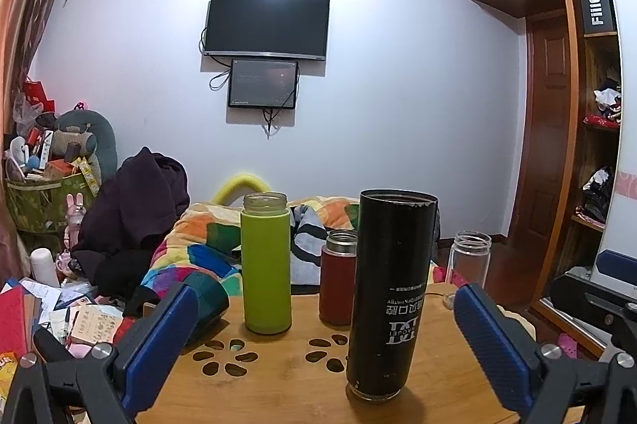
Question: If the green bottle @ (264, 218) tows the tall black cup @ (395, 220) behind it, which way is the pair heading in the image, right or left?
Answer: left

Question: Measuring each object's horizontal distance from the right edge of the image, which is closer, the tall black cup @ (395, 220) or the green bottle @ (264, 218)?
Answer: the tall black cup

